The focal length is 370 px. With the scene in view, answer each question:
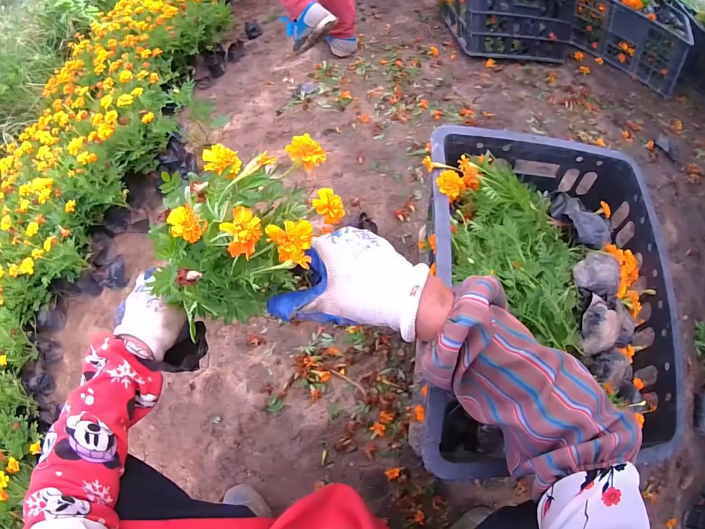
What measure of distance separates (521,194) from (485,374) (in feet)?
1.108

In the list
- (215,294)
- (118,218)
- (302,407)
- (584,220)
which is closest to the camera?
(215,294)

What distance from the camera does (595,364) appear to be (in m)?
0.403

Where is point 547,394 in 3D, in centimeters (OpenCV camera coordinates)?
(15.0, 9.3, 24.0)

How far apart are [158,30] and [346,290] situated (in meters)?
1.108

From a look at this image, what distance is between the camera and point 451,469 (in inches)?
12.59

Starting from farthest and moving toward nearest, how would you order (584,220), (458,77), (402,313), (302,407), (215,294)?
(458,77) > (302,407) > (584,220) > (215,294) > (402,313)

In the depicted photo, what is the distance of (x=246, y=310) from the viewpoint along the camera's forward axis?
1.006 feet

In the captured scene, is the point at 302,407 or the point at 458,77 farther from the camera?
the point at 458,77

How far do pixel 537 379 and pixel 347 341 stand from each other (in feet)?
1.485

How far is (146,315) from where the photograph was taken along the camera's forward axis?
1.131 ft

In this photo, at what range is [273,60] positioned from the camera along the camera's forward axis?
109.3 centimetres

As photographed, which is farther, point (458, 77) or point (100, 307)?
point (458, 77)

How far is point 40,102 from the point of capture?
3.291ft

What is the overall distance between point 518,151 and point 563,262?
0.178m

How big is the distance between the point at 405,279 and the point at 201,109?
706 mm

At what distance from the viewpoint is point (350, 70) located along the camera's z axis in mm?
1004

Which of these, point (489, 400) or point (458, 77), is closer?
point (489, 400)

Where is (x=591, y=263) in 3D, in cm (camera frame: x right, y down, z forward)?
(34.3, -0.7, 45.1)

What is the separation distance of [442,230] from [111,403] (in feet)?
1.327

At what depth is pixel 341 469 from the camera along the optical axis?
1.865 feet

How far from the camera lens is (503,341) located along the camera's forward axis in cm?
26.2

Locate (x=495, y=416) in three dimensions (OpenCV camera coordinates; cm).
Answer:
(12.1, 12.0, 27.0)
